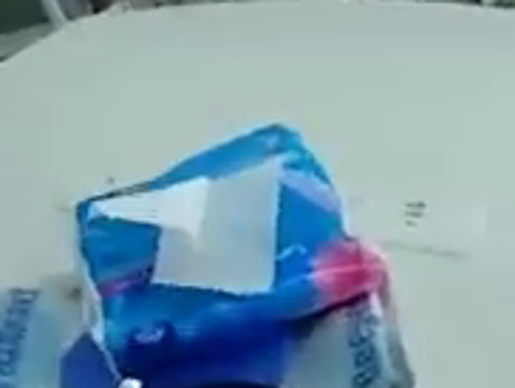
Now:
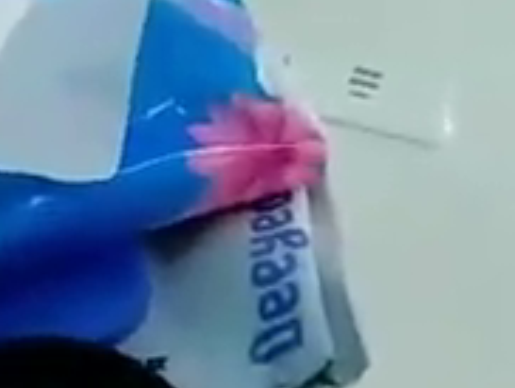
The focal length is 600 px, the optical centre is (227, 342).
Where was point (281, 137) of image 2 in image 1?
[360, 262]
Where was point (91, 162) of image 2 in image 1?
[255, 283]
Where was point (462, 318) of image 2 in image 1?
[478, 361]
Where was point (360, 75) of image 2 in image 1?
[412, 208]
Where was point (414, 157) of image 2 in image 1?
[447, 262]
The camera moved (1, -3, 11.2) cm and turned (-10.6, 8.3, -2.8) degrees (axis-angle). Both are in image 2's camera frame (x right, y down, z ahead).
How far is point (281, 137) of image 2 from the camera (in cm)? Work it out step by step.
Same point in image 1: (360, 262)
Lens distortion: too large to triangulate
Estimated depth ~ 15.2 cm
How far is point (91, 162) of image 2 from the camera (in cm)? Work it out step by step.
Same point in image 1: (255, 283)
Lens distortion: too large to triangulate
Estimated depth ~ 13.7 cm
